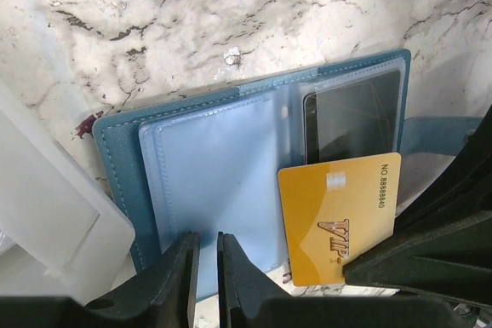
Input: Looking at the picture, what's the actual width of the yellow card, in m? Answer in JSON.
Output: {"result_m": 0.054}
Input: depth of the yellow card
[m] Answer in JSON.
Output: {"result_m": 0.164}
